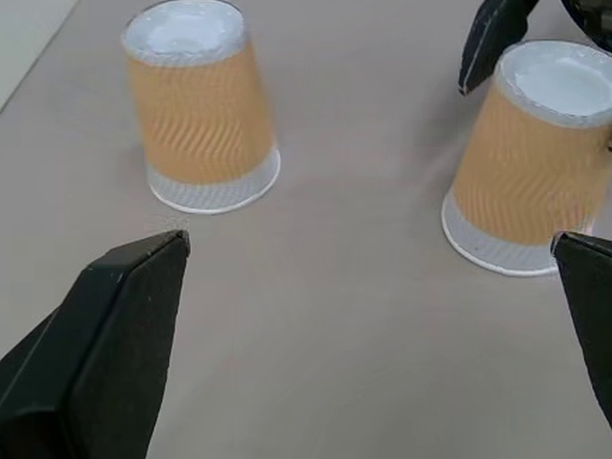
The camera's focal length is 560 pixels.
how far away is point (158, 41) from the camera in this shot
26.0 centimetres.
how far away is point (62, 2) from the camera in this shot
48.3 centimetres.
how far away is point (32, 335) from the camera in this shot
6.7 centimetres.
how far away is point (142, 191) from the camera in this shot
32.5 centimetres.
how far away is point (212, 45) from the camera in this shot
25.8 centimetres.
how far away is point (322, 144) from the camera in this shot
34.4 centimetres.
